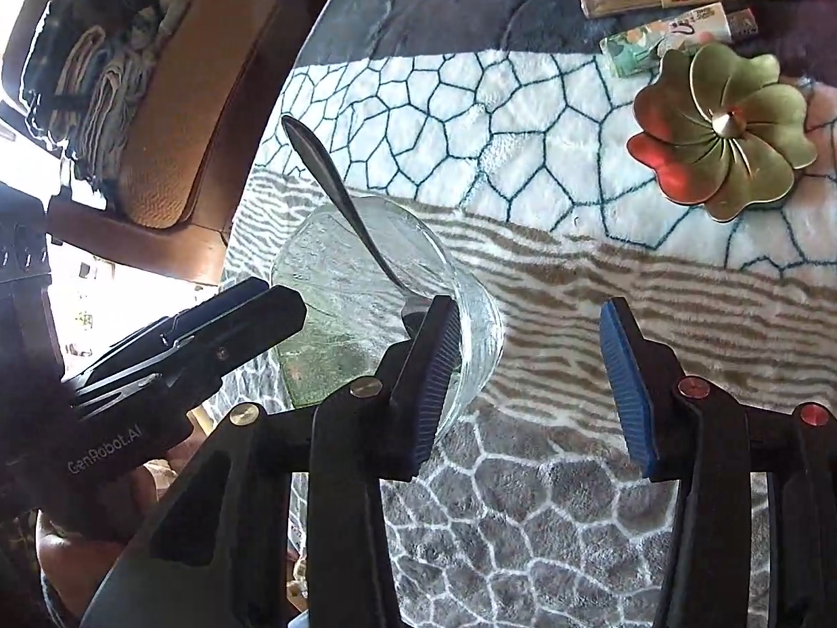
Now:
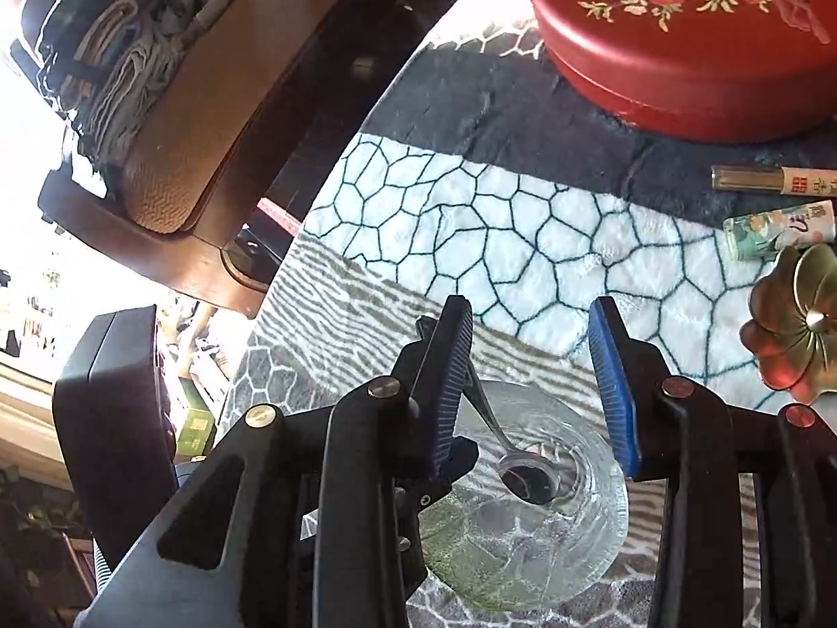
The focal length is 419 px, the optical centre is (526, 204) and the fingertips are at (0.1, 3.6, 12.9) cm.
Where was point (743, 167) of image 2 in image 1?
out of view
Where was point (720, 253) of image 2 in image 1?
[603, 75]
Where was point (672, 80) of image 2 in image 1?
out of view
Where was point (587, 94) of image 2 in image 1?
out of view
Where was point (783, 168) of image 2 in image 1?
out of view
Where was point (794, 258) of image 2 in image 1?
[683, 63]
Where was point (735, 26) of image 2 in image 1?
out of view
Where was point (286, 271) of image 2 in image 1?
[244, 205]
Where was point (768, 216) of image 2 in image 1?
[646, 27]
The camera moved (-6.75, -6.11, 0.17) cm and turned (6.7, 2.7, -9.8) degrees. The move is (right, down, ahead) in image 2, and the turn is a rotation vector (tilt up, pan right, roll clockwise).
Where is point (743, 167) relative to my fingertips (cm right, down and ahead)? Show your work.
In image 1: out of view, so can't triangulate
Depth by eye: about 21.5 cm
Right of the camera: about 12.4 cm
Down from the camera: about -2.1 cm
From the fingertips = (right, down, depth) - fingertips = (12.4, -2.1, 21.5) - (0.1, 3.6, 12.9) = (12.3, -5.7, 8.6) cm
Between the fingers? no
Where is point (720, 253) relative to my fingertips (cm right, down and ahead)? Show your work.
In image 1: (603, 75)
Lens distortion: too large to triangulate
Depth by eye: about 20.8 cm
Right of the camera: about 10.5 cm
Down from the camera: about 2.7 cm
From the fingertips = (right, down, depth) - fingertips = (10.5, 2.7, 20.8) - (0.1, 3.6, 12.9) = (10.4, -0.9, 7.9) cm
Between the fingers? no
